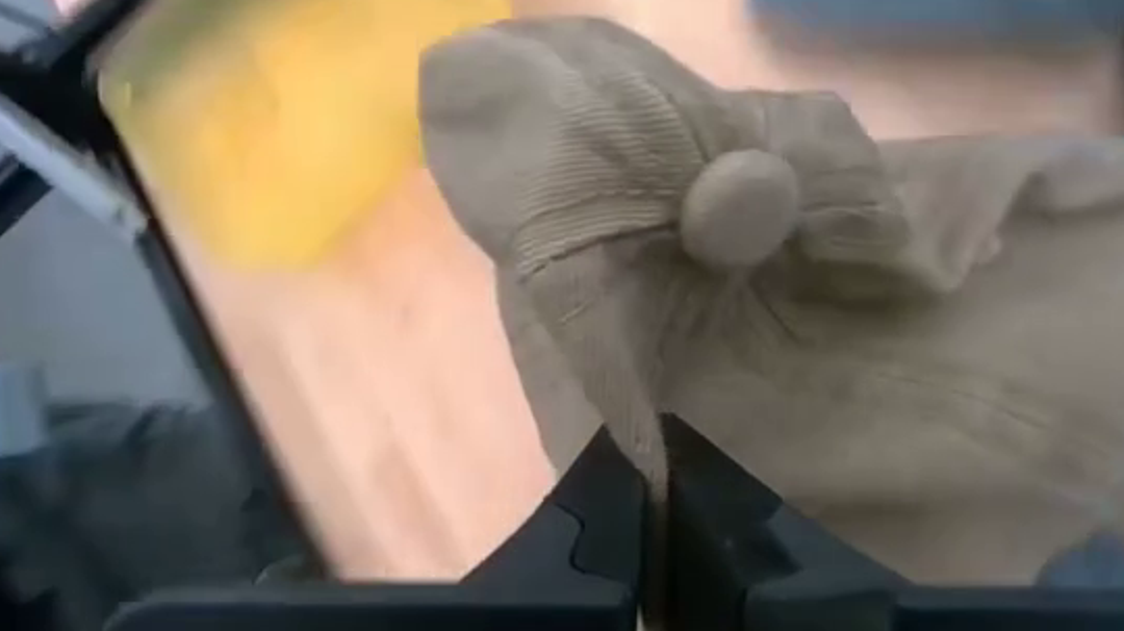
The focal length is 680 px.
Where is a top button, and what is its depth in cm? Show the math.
Location: (737, 205)
Edges: (701, 172), (777, 247)
Apparent size = √((777 − 701)² + (247 − 172)²) = 107 px
Actual size ≈ 1.7 cm
Distance = focal length × actual size ÷ apparent size = 680 × 1.7 ÷ 107 = 10.8 cm
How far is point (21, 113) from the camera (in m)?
0.485
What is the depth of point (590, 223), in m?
0.102
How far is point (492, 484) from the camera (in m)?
0.445
